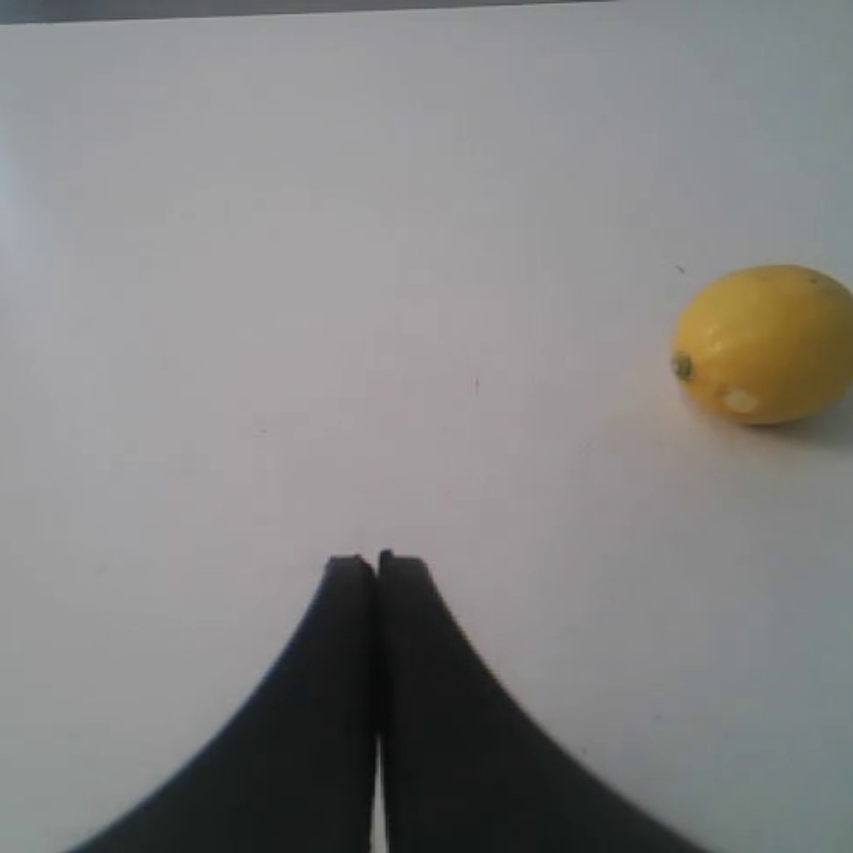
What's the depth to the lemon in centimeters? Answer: approx. 28.7 centimetres
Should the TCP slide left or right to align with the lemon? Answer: right
